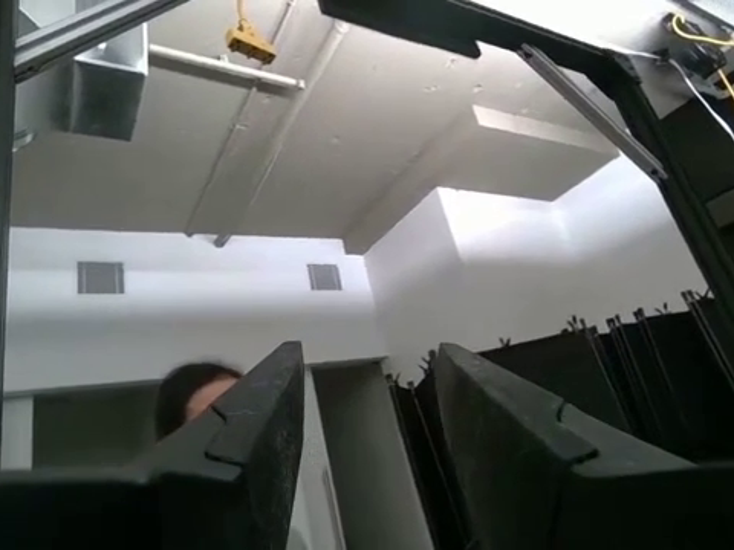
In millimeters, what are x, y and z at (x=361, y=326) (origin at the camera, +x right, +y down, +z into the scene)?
(-47, 396, 3844)

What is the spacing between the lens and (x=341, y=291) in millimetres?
3919

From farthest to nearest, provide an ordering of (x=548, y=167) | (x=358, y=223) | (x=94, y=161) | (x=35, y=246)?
(x=358, y=223) → (x=548, y=167) → (x=35, y=246) → (x=94, y=161)

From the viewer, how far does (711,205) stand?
131.28 inches

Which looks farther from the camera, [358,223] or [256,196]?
[358,223]

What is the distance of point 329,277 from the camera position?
3.93 m

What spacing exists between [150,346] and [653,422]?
2865 millimetres

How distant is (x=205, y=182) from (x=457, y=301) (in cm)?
177.8

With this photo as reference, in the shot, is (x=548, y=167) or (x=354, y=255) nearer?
(x=548, y=167)

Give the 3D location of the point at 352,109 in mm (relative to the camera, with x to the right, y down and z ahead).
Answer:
(-85, -929, 2771)

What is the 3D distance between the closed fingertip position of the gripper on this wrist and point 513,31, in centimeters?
73.5

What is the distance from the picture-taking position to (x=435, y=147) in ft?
10.66

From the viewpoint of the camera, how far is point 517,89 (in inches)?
117.31

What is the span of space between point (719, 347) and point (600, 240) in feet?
3.67

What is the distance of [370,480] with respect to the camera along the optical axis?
11.622ft

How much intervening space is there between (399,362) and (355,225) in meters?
1.13

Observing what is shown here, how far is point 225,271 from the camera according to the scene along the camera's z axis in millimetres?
3555

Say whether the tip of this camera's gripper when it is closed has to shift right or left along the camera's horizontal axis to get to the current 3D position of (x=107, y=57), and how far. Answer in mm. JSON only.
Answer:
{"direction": "left", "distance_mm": 846}

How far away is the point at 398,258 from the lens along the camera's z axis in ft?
12.43

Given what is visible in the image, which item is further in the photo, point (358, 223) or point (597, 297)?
point (358, 223)

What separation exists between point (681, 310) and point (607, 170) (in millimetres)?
1137

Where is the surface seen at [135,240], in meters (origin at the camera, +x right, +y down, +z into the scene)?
(-1.616, -0.240, 3.332)

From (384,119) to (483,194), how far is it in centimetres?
108.7

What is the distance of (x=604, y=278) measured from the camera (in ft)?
10.77

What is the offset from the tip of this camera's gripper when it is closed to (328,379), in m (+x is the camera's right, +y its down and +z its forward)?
(-0.316, 0.810, 3.799)

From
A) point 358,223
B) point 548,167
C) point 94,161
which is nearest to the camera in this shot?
point 94,161

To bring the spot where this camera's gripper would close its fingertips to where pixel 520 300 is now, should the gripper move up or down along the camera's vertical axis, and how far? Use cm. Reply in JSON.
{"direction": "down", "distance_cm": 14.3}
